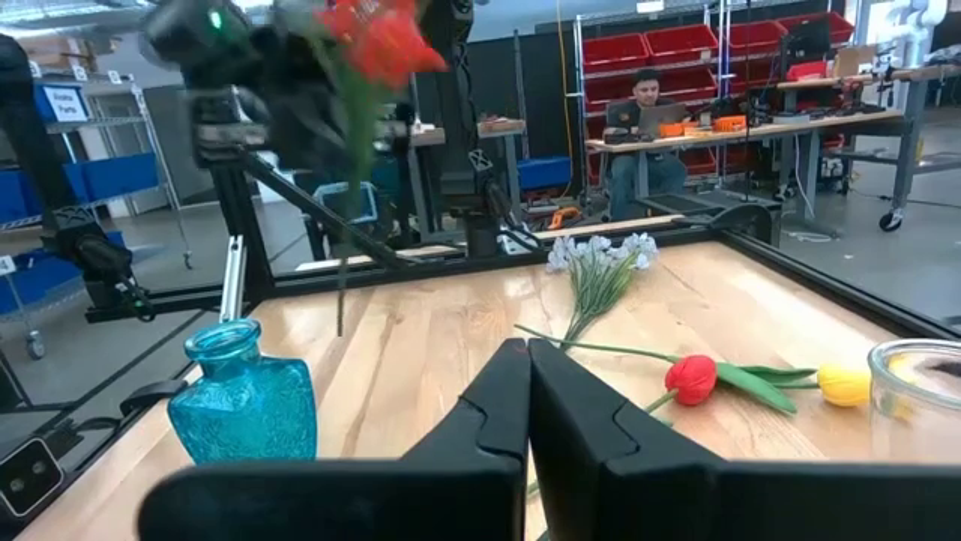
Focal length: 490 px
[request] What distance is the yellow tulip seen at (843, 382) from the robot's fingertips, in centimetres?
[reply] 35.3 cm.
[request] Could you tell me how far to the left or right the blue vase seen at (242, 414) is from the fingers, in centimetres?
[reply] 15.3 cm to the left.
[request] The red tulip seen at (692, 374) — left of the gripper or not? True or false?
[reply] False.
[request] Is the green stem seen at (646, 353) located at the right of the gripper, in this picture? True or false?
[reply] True.
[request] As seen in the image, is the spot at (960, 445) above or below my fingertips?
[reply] Below.
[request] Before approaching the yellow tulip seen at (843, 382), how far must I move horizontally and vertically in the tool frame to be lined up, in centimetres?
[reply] 25.2 cm to the right, 14.1 cm down.
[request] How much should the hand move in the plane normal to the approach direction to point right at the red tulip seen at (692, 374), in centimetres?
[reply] 15.4 cm to the right, 15.0 cm down.
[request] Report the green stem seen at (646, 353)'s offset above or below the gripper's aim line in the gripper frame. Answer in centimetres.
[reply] 17.8 cm down.
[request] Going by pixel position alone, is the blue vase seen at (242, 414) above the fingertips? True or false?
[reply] False.
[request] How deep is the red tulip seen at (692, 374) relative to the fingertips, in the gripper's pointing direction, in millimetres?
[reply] 229 mm.
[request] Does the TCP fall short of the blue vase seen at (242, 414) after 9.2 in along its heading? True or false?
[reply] False.
